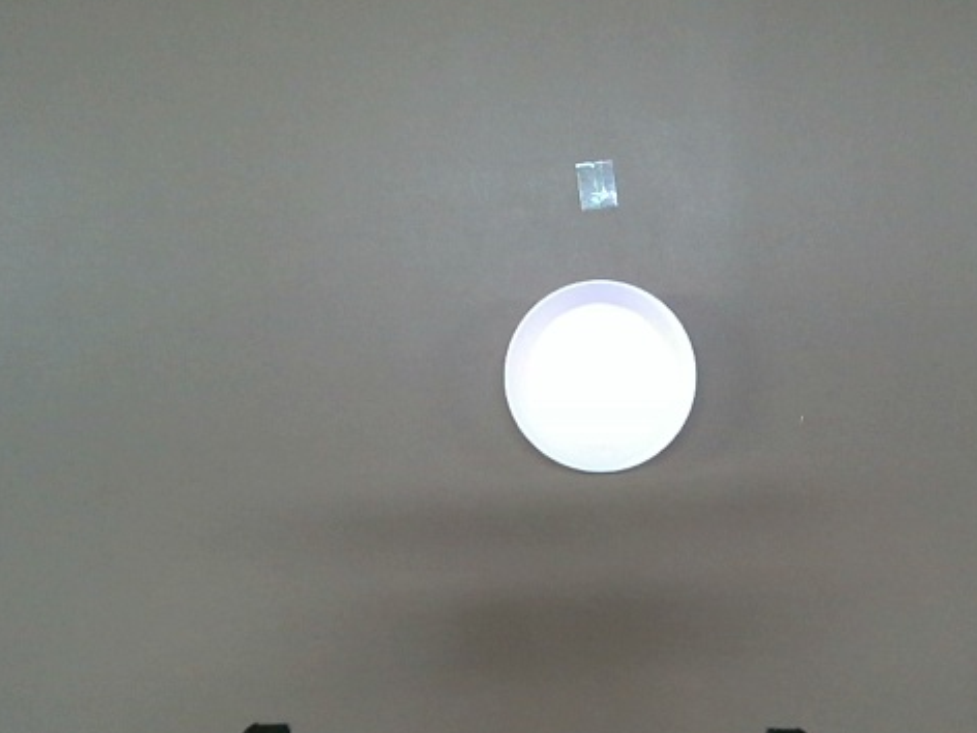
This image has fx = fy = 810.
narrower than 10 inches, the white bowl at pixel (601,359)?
yep
